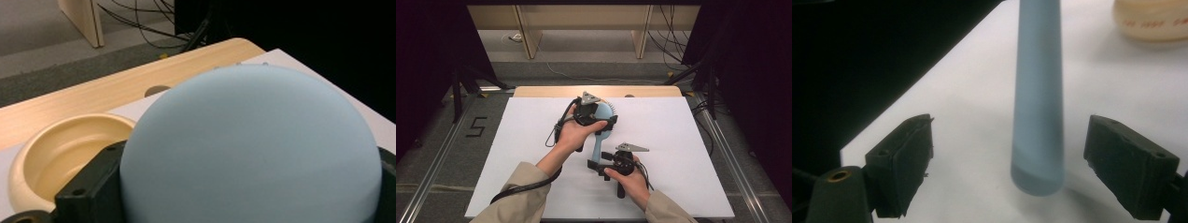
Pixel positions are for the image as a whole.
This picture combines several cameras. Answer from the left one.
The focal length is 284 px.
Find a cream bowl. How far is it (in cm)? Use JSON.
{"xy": [56, 157], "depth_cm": 22.8}
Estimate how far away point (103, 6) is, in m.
2.009
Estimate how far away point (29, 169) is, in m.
0.195
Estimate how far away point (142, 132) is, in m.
0.076
